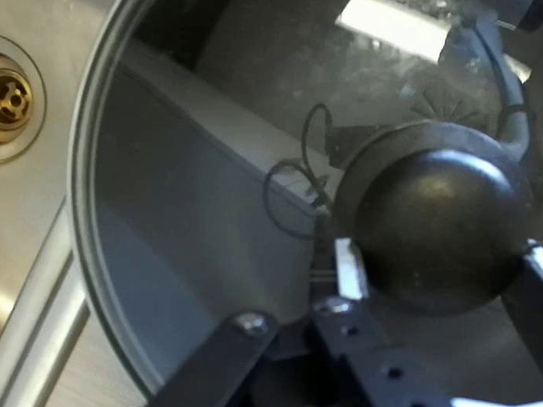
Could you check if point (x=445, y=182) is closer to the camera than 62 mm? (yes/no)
No
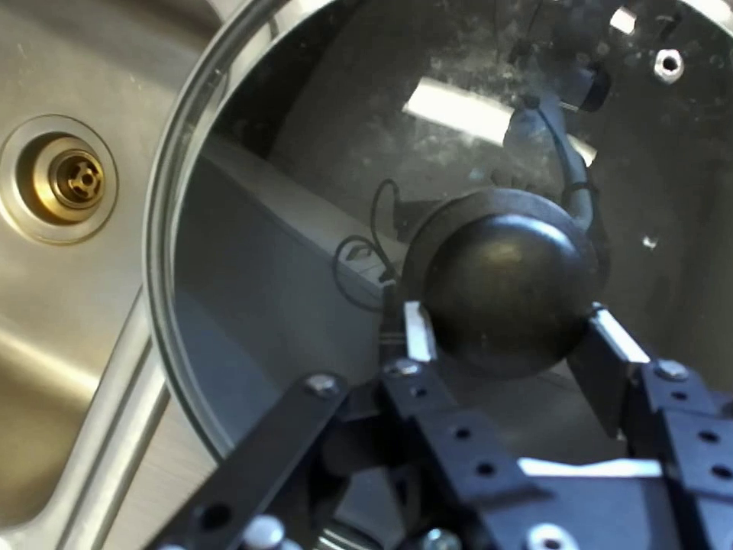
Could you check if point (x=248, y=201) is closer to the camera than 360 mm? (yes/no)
Yes
